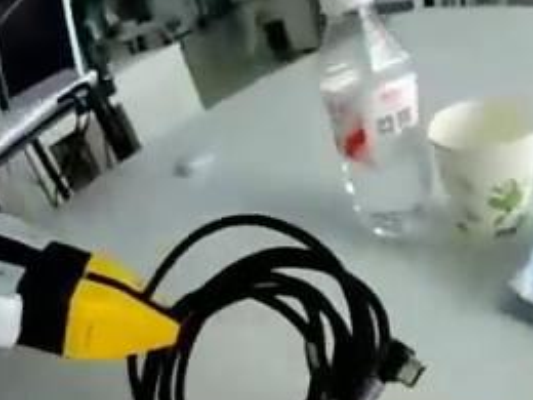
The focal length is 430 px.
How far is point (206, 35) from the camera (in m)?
4.396
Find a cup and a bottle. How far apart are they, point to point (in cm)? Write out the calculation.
Cup: pixel (480, 187), depth ≈ 23.0 cm
Bottle: pixel (372, 83), depth ≈ 23.6 cm
Gap across the image ≈ 8.5 cm
Depth gap = 23.6 - 23.0 = 0.6 cm
Straight-line distance = sqrt(gap across the image^2 + depth gap^2) = sqrt(8.5^2 + 0.6^2) = 8.5 cm
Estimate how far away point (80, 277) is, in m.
0.156
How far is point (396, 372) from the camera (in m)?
0.130
